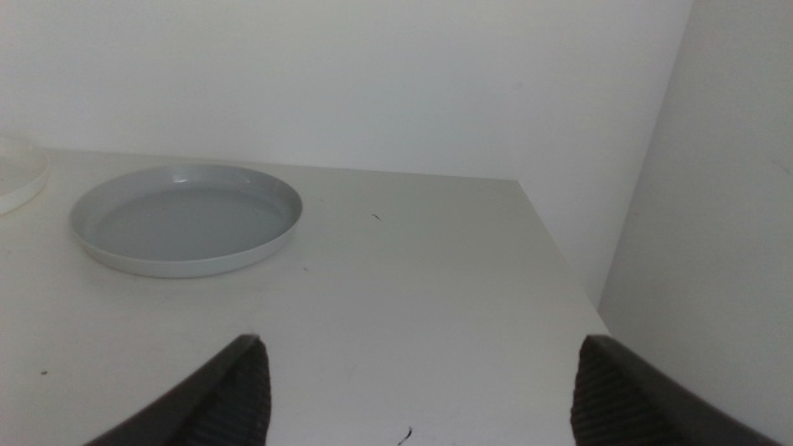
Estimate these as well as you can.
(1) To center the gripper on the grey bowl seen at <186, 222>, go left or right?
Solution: left
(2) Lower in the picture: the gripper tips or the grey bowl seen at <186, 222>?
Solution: the gripper tips
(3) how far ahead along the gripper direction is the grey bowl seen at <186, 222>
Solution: 36.5 centimeters
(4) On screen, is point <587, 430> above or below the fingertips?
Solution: below
